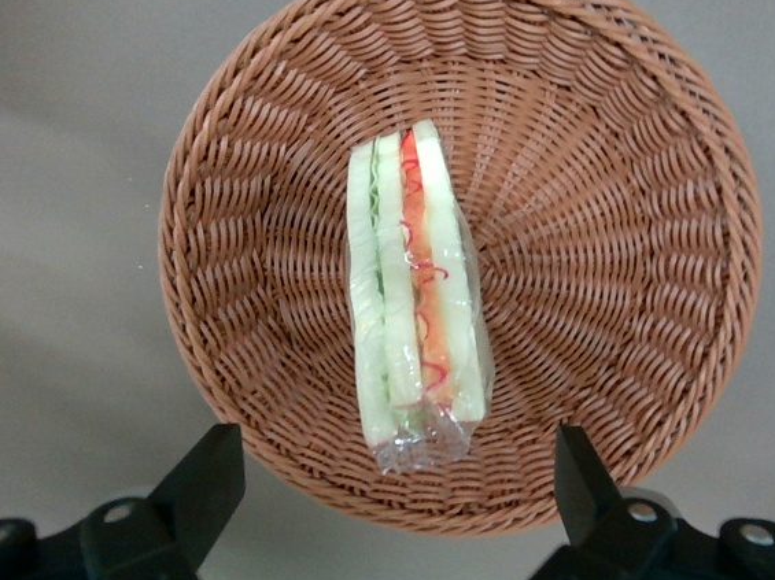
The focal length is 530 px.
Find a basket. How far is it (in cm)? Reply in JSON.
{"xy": [619, 203], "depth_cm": 28.3}
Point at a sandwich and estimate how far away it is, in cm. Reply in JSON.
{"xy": [413, 292], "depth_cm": 21.5}
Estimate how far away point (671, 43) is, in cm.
22.5
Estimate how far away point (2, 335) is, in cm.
33.6
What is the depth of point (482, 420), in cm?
19.8
